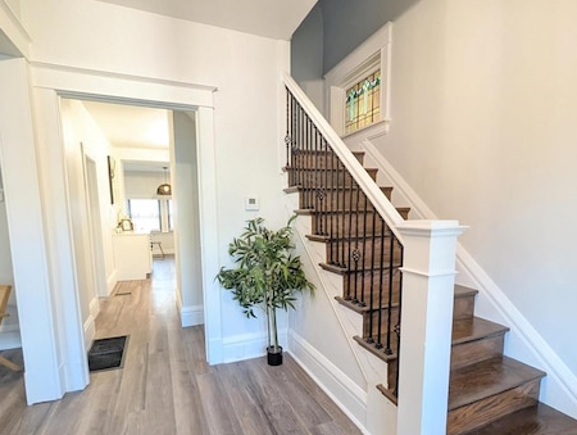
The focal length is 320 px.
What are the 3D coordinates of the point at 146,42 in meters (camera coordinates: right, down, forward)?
(-0.99, -1.21, 2.42)

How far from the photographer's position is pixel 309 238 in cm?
240

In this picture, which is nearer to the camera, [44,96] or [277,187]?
[44,96]

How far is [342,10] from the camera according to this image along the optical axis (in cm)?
386

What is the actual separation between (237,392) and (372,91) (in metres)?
3.13

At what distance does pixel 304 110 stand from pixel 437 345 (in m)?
1.99

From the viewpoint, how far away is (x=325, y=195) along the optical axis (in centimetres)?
248

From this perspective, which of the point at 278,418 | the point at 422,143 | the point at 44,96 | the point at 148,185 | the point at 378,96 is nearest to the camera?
the point at 278,418

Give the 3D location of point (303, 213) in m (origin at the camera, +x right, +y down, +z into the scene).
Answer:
(0.12, -0.01, 2.55)

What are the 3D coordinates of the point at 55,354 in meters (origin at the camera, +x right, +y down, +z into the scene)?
(-1.55, 0.93, 2.07)

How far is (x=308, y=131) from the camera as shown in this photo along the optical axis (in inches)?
104

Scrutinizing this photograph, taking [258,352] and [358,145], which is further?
[358,145]

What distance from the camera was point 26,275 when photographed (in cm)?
201

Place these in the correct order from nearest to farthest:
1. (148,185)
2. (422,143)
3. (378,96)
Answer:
(422,143) → (378,96) → (148,185)

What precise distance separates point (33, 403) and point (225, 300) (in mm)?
1407

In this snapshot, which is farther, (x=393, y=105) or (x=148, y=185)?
(x=148, y=185)

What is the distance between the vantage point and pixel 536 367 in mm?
1719

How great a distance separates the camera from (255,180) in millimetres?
2738

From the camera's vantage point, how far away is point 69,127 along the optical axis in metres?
3.14

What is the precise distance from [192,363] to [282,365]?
77 centimetres

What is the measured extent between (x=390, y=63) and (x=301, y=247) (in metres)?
1.85

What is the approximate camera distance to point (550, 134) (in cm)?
177

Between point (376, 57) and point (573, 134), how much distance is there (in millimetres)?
2067
